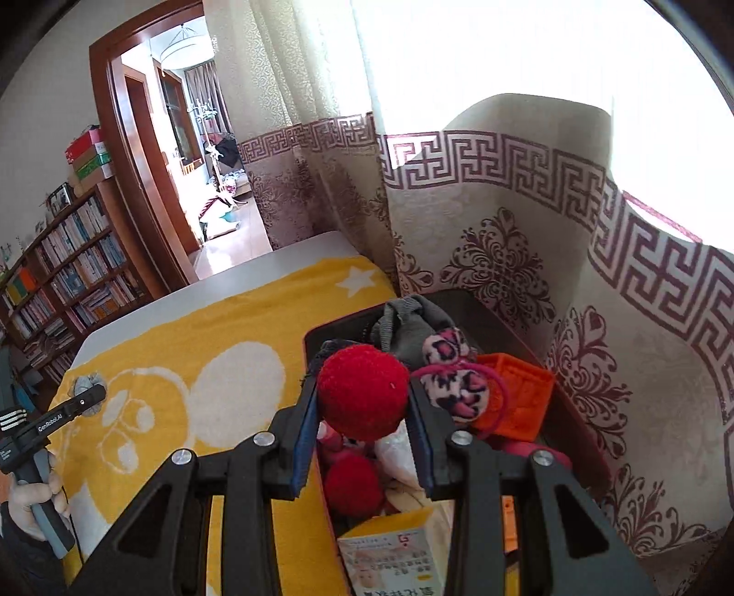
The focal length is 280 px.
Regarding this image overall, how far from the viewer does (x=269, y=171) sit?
497 millimetres

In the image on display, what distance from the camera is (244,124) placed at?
442 millimetres

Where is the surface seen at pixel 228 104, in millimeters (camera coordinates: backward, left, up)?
(-407, 270, 426)

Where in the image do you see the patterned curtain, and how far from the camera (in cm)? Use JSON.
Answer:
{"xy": [505, 257], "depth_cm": 25.0}

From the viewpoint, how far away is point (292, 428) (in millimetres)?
81

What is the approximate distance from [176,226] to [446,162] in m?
2.83

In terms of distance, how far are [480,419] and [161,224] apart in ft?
6.21

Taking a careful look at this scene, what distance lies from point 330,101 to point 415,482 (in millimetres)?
433

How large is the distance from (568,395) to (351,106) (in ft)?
1.31

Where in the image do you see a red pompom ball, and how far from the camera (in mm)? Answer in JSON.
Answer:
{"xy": [363, 394], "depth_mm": 103}

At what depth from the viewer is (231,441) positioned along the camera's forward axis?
0.802 feet

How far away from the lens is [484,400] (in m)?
0.14

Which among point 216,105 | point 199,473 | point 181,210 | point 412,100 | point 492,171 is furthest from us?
point 216,105

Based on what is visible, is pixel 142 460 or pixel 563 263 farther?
pixel 142 460

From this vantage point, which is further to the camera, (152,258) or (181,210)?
(181,210)

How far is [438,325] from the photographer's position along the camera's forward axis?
8.26 inches

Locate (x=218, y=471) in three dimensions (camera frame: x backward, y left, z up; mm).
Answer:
(-64, 41, -45)

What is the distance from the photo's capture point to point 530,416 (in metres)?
0.16

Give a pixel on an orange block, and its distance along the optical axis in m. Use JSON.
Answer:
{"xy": [519, 394], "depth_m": 0.164}

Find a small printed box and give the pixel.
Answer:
(395, 560)

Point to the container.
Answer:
(592, 440)

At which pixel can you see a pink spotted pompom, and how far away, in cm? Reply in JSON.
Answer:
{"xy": [452, 392], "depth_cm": 14.8}

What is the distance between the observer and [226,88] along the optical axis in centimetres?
38.4
